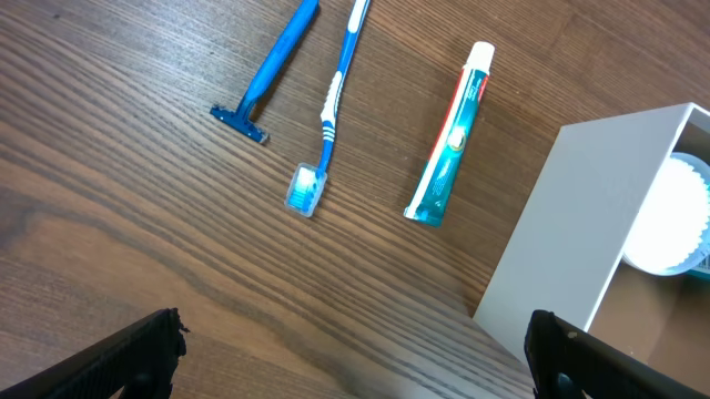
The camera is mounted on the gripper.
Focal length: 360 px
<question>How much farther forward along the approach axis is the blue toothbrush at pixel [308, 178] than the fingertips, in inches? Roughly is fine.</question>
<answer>7 inches</answer>
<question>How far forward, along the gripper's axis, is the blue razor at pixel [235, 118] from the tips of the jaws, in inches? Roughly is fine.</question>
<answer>7 inches</answer>
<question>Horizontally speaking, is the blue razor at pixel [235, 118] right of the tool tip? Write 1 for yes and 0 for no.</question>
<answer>0</answer>
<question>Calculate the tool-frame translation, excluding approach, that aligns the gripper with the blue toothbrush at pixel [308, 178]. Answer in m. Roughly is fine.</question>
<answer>left: 0.03 meters, then down: 0.03 meters</answer>
